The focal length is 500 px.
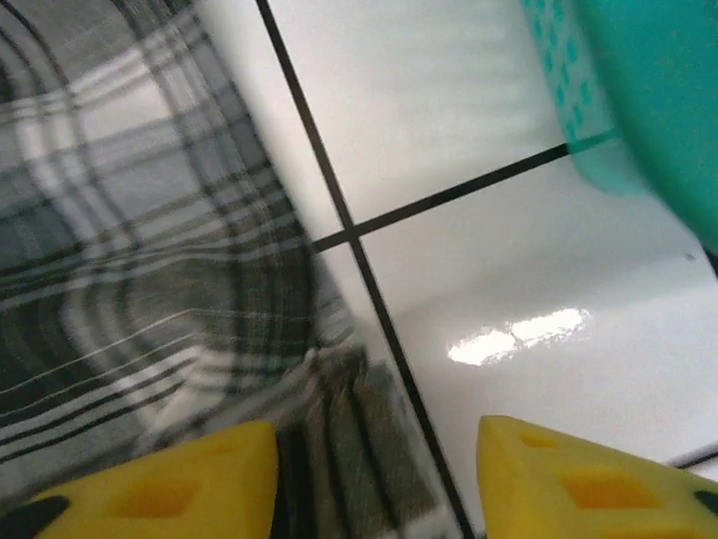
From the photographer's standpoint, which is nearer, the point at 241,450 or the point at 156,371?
the point at 241,450

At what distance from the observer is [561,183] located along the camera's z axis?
0.502ft

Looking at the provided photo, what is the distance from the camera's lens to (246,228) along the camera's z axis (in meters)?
0.159

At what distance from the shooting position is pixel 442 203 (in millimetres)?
157

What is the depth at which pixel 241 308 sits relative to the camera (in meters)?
0.151

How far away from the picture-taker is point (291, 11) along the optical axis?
0.167 m

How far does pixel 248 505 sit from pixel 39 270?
126 millimetres

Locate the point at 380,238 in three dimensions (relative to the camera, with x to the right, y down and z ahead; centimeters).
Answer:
(0.7, -1.0, 15.6)

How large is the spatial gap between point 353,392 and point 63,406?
3.56 inches

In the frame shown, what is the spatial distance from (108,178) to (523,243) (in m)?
0.138

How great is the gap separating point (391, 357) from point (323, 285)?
31 mm

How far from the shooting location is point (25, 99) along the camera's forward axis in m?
0.173

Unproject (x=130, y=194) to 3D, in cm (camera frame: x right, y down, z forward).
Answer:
(-7.6, -2.5, 16.6)

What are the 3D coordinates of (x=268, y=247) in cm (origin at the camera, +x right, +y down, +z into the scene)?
(-2.9, -0.7, 15.8)

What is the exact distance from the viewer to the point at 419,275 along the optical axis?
15.4cm

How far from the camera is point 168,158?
0.166 meters

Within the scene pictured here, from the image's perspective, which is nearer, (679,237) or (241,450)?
(241,450)

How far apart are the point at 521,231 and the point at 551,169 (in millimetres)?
22

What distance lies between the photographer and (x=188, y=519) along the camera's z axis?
60 mm

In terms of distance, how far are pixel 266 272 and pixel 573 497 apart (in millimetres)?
112

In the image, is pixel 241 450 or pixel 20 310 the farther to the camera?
pixel 20 310
